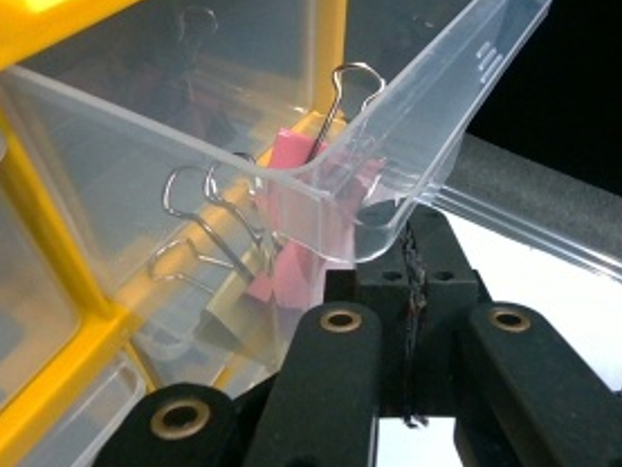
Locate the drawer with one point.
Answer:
(436, 81)

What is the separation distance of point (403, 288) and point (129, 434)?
46 millimetres

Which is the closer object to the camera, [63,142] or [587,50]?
[63,142]

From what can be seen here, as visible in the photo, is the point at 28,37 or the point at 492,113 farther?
the point at 492,113

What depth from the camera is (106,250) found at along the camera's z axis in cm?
12.2

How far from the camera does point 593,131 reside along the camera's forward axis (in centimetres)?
109.3

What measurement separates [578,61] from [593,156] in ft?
0.860

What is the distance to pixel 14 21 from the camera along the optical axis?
0.079m

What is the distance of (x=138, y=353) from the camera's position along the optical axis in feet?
0.522

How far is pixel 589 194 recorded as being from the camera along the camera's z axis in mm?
1235

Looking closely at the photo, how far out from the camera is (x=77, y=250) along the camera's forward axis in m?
0.125

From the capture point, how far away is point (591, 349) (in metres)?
0.377

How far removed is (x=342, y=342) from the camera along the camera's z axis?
0.230ft

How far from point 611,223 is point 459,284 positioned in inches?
54.29

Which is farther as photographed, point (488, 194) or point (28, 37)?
point (488, 194)

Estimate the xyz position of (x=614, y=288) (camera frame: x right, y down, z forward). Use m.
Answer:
(0.270, 0.049, 0.413)

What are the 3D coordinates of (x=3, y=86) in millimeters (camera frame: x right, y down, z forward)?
(-51, -25, 85)

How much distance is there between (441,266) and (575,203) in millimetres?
1352
